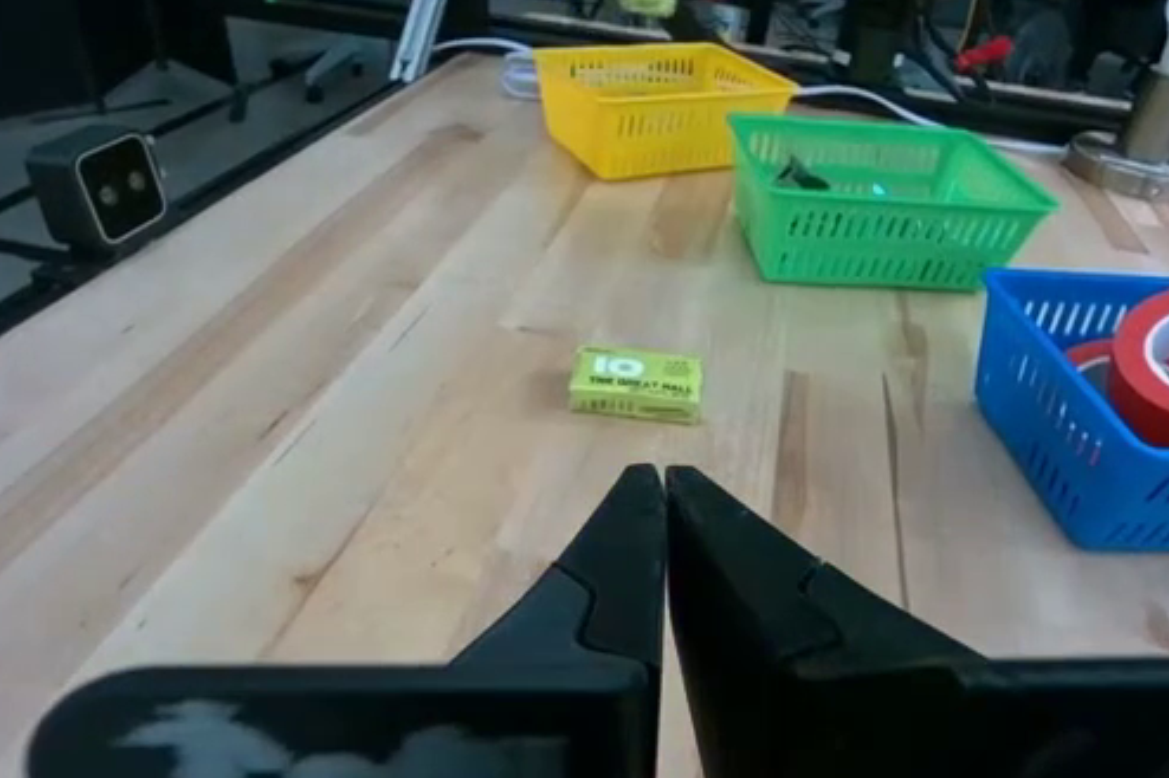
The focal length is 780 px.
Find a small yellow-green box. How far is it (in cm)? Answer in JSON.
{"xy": [642, 384], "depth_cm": 30.8}
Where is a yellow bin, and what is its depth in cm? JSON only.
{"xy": [616, 128], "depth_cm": 47.7}
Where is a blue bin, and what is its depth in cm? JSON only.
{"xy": [1132, 495], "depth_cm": 24.5}
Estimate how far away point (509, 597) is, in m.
0.239
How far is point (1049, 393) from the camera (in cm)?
27.6
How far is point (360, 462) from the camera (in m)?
0.279
